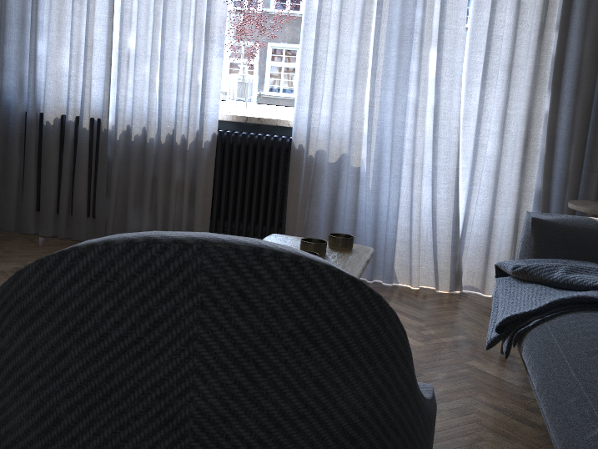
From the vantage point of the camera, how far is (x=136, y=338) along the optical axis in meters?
0.65

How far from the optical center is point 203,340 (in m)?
0.65

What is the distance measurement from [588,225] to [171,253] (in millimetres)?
2493

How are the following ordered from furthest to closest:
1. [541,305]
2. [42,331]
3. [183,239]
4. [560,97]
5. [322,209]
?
[322,209] > [560,97] > [541,305] > [42,331] > [183,239]

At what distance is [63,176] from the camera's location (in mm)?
4394

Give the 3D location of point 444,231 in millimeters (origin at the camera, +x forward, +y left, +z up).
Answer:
(3964, -776, -38)

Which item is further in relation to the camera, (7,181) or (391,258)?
(7,181)

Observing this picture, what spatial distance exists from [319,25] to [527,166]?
52.5 inches

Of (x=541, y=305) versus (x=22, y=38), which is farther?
(x=22, y=38)

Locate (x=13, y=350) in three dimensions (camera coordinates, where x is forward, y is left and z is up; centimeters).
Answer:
(71, 27, -12)

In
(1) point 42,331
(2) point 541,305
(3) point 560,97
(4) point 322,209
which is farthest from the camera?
(4) point 322,209

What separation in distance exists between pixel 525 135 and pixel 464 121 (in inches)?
12.9

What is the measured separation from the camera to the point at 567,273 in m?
2.41

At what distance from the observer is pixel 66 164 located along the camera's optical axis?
438 centimetres

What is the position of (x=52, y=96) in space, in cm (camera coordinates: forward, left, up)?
(433, 145, 75)

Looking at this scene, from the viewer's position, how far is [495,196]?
3935mm

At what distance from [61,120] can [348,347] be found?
4.01m

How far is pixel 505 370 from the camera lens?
2836 mm

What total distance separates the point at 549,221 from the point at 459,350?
637mm

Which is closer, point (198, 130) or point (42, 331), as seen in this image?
point (42, 331)

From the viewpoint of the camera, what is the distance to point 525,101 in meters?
3.88

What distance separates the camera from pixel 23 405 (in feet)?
2.35

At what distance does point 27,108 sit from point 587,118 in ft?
10.3
